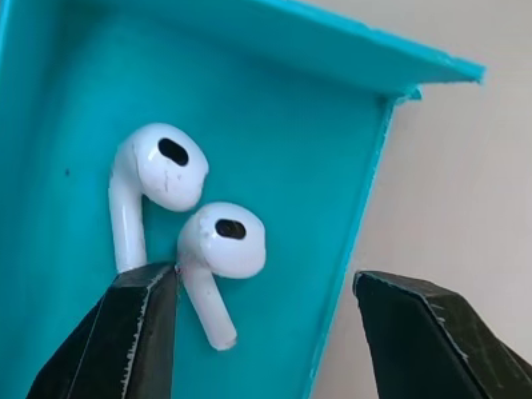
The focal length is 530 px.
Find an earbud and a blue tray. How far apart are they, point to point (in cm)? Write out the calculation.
Earbud: pixel (160, 164), depth ≈ 11.3 cm
Blue tray: pixel (119, 38), depth ≈ 12.1 cm
Gap in the image plane ≈ 3.3 cm
Depth gap = 12.1 − 11.3 = 0.8 cm
Distance = √(gap in the image plane² + depth gap²) = √(3.3² + 0.8²) = 3.4 cm
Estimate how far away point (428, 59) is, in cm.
9.4
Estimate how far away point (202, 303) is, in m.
0.130
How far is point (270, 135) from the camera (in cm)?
13.2
